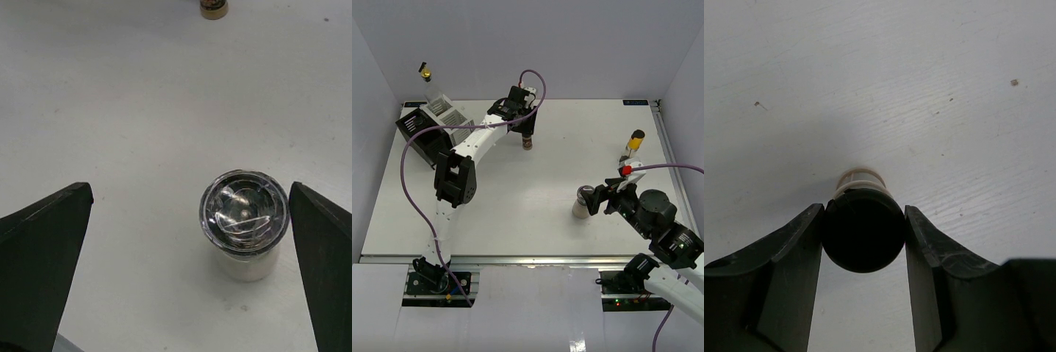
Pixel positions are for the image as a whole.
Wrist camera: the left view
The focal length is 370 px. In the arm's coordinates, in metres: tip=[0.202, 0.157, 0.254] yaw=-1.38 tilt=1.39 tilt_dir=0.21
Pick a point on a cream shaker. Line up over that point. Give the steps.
Cream shaker: pixel (244, 223)
Where the gripper would land: (228, 287)
Error right in the picture ≈ 0.020 m
Error up in the picture ≈ 0.022 m
Picture right, in the arm's axes = (cos(yaw), sin(yaw)) = (cos(-1.38), sin(-1.38)) = (0.190, -0.982)
Picture up, in the arm's axes = (-sin(yaw), cos(yaw)) = (0.982, 0.190)
Move = error right × picture right + error up × picture up = 0.020 × (0.190, -0.982) + 0.022 × (0.982, 0.190) = (0.025, -0.015) m
Target = tip + move = (0.202, 0.157) + (0.025, -0.015) = (0.227, 0.142) m
Distance to move = √(0.025² + (-0.015)²) = 0.029 m
Lined up already (within 0.02 m)? 0.029 ≥ 0.02, so no
